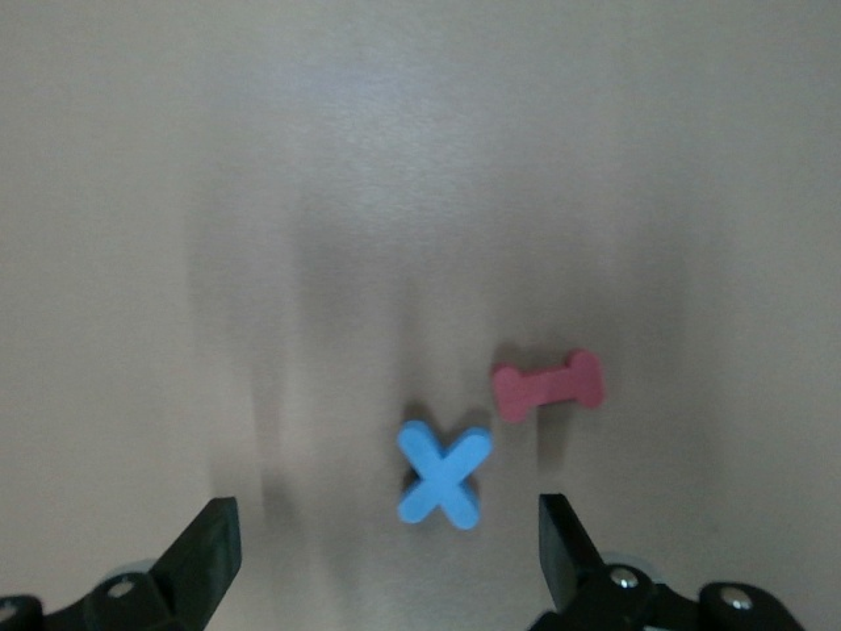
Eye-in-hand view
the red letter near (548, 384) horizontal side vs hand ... Right.
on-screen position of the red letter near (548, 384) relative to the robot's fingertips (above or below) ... Above.
